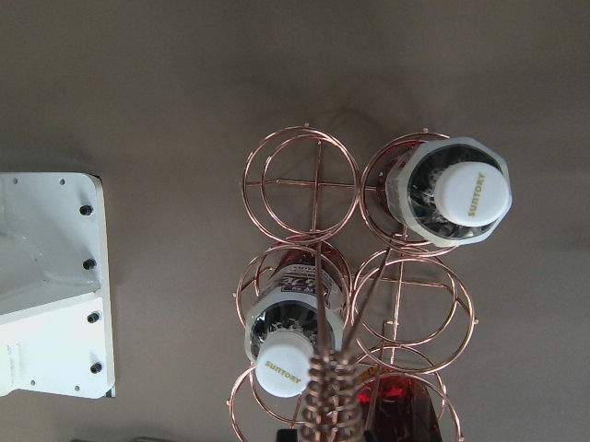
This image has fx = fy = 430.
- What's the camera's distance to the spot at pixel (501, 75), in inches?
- Somewhere near 14.9 inches.
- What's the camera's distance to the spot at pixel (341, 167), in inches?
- Somewhere near 16.3 inches.
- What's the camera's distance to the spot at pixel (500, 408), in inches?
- Somewhere near 16.5 inches.
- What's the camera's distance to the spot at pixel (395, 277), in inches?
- Somewhere near 16.6 inches.
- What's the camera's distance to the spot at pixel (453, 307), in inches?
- Somewhere near 16.1 inches.
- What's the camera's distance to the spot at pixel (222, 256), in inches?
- Somewhere near 17.5 inches.
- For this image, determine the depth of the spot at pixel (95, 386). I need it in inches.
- Estimated at 18.4 inches.
